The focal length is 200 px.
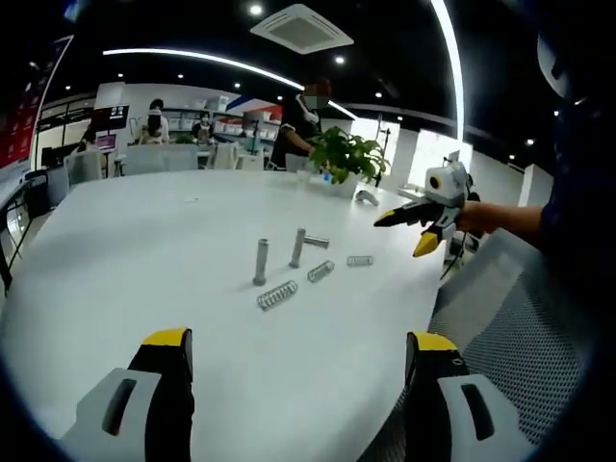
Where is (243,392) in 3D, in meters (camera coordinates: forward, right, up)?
(0.116, -0.046, -0.115)

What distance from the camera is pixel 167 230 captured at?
12.35 inches

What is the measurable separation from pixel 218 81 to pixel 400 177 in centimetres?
489.8

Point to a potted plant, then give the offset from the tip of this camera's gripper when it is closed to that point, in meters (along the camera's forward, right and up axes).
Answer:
(346, 159), offset (0.700, 0.176, 0.399)

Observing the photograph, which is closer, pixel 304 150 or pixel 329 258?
pixel 329 258

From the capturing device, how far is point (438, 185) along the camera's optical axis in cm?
29.4

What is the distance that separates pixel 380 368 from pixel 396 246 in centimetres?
36.3

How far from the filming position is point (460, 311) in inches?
9.65

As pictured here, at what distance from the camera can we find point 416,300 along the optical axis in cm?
27.1

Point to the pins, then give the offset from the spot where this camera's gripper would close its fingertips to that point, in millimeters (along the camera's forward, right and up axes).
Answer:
[261, 261], offset (113, -54, 33)

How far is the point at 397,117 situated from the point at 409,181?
1719 millimetres

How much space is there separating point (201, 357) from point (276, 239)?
263mm

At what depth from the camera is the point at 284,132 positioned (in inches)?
55.56

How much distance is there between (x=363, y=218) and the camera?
2.148ft

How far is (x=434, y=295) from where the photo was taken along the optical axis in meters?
0.29

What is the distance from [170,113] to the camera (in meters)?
3.00

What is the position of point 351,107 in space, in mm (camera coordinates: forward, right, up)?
(4381, 1204, 3395)

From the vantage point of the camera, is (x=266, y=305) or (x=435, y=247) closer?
(x=266, y=305)

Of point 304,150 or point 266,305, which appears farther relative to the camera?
point 304,150
